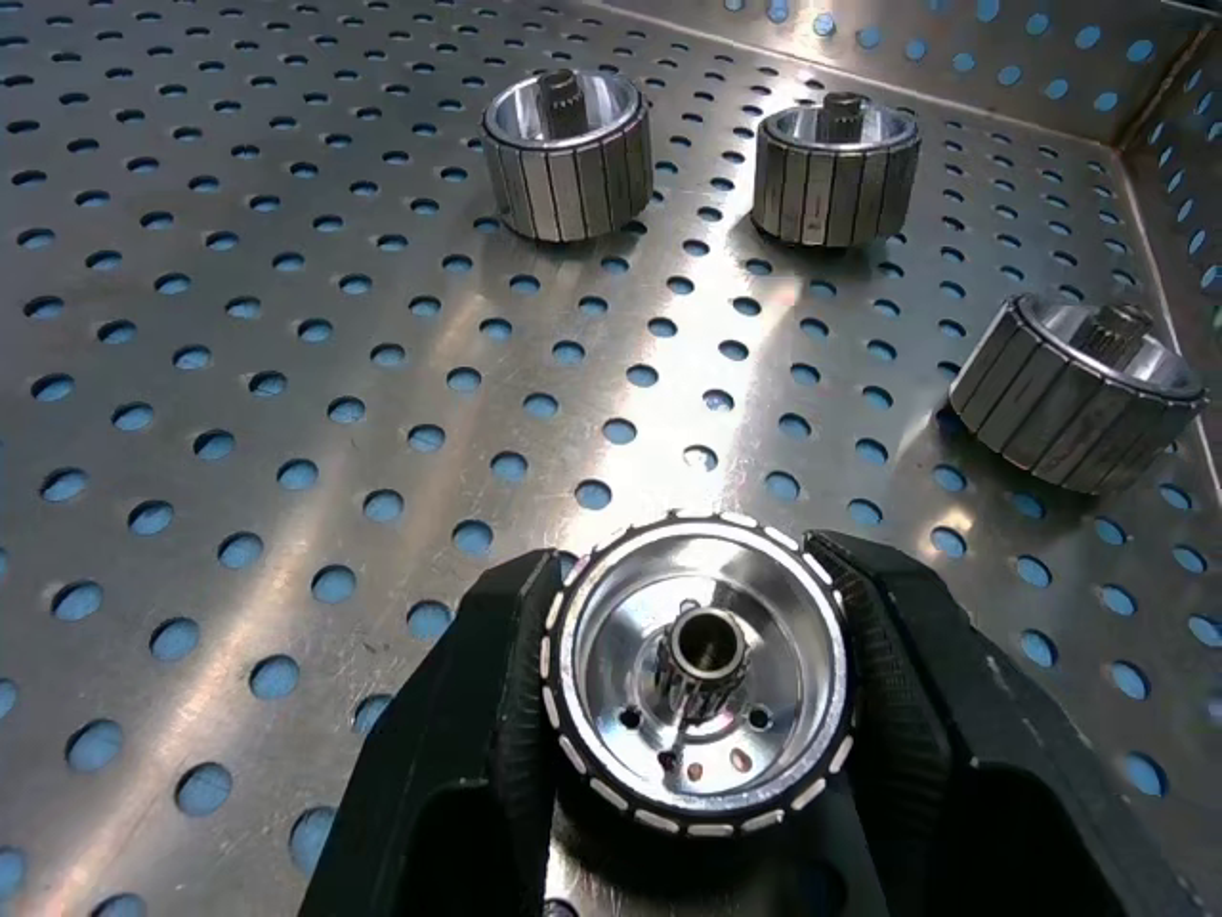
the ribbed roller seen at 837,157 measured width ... 0.04 metres.
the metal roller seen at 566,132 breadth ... 0.04 metres.
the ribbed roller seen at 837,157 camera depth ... 0.17 metres.
